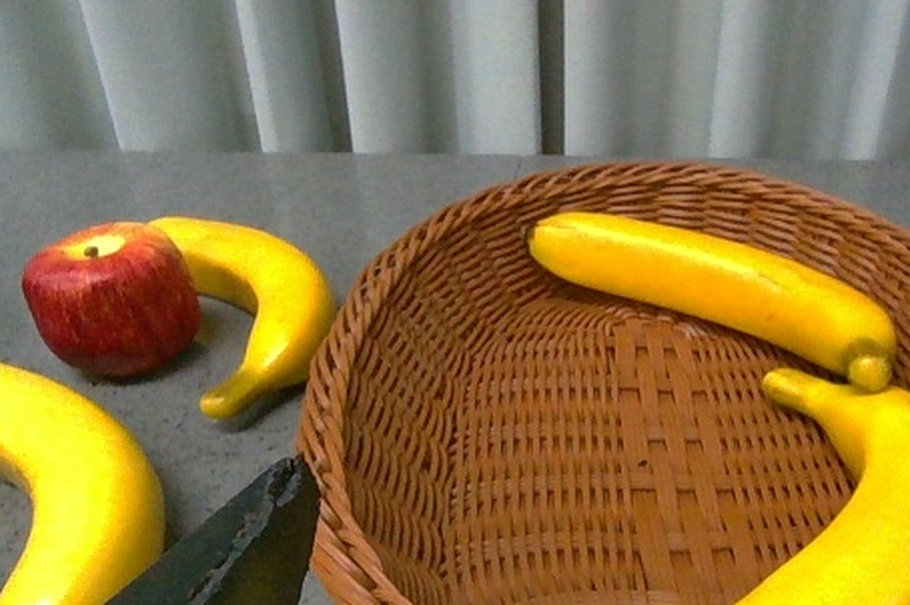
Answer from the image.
Is the small curved banana at x=243, y=267 positioned to the left or right of the gripper in this frame?
left
In the direction the gripper is pointing, how far off is the small curved banana at x=243, y=267? [cm] Number only.
28.0
whats the distance to the red apple from the gripper fingers
[cm] Number only.
32.1
